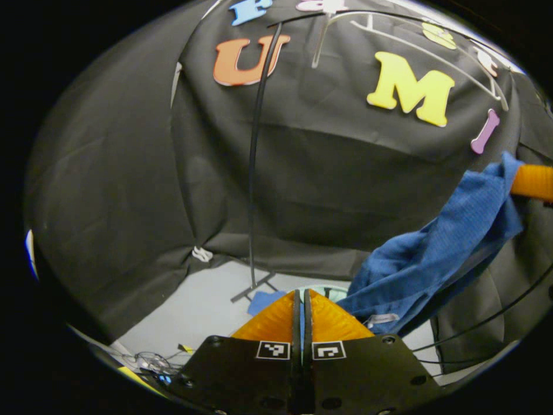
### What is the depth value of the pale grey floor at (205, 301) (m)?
I'd estimate 0.800 m.

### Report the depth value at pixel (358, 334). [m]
0.069 m.

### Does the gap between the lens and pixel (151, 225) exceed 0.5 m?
Yep.

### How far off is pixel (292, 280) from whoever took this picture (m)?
About 0.898 m from the camera.

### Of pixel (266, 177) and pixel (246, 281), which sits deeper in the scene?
Pixel (246, 281) is farther.

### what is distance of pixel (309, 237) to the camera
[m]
0.870 m.

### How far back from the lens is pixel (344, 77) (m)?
That's 0.449 m.

